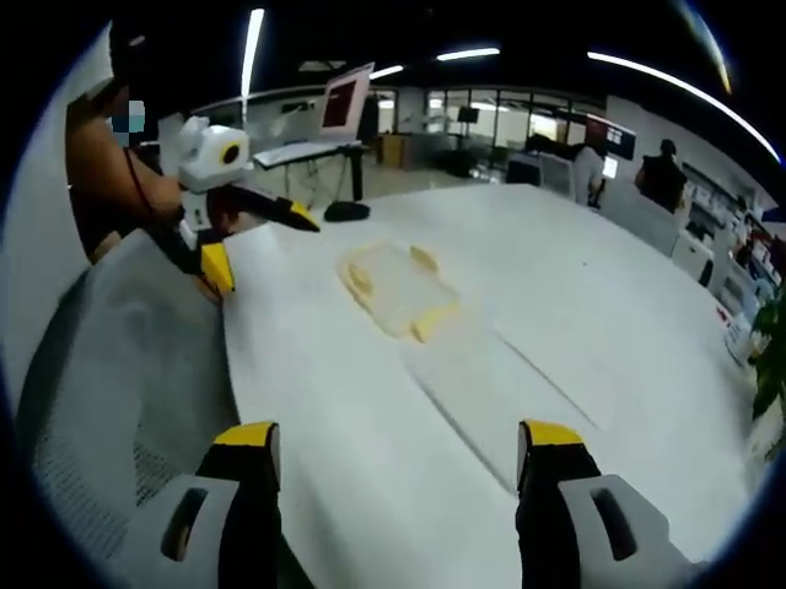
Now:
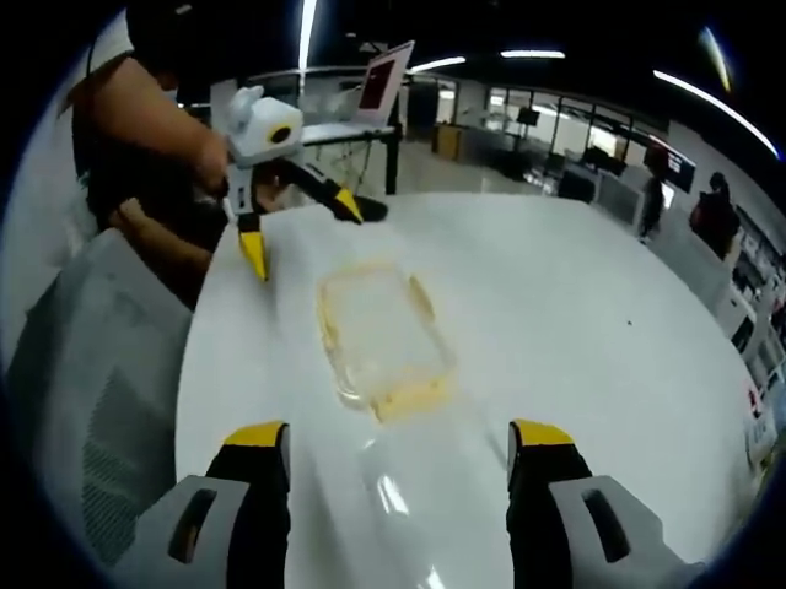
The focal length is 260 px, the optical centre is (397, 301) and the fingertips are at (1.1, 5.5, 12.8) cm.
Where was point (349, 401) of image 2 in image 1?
[392, 332]
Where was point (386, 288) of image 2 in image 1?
[391, 260]
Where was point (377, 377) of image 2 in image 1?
[408, 314]
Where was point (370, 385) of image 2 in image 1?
[404, 319]
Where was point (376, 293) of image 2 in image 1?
[385, 264]
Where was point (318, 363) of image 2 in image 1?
[356, 315]
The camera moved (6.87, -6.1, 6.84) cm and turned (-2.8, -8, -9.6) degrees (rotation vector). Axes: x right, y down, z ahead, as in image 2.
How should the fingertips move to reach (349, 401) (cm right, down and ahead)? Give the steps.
Same point in image 1: (392, 332)
Lens distortion: too large to triangulate
Depth by eye: about 20.1 cm
Right of the camera: about -4.0 cm
Down from the camera: about 8.3 cm
From the fingertips = (right, down, depth) - fingertips = (-4.0, 8.3, 20.1) - (1.1, 5.5, 12.8) = (-5.1, 2.8, 7.3) cm
Between the fingers? no
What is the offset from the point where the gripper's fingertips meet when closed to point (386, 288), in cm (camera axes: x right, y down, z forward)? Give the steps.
Same point in image 1: (391, 260)
Lens distortion: small
Without the rotation = (391, 260) rotated by (2.8, 8, 9.6) degrees = (436, 249)
Parallax in x = 436 - 386 = 50 px
Pixels from centre = 436 - 397 = 39 px
Depth = (focal length * move right - pixels from centre * move ahead) / parallax = (260 * 6.87 - 39 * 6.84) / 50 = (1786.2 - 266.76) / 50 = 1519.44 / 50 = 30.4 cm
Right of the camera = (x - centre x) * depth / focal length = (386 - 397) * 30.4 / 260 = -1.3 cm
Down from the camera = (y - centre y) * depth / focal length = (288 - 301) * 30.4 / 260 = -1.5 cm
From the fingertips = (right, down, depth) - fingertips = (-1.3, -1.5, 30.4) - (1.1, 5.5, 12.8) = (-2.4, -7.0, 17.6) cm
Between the fingers? no
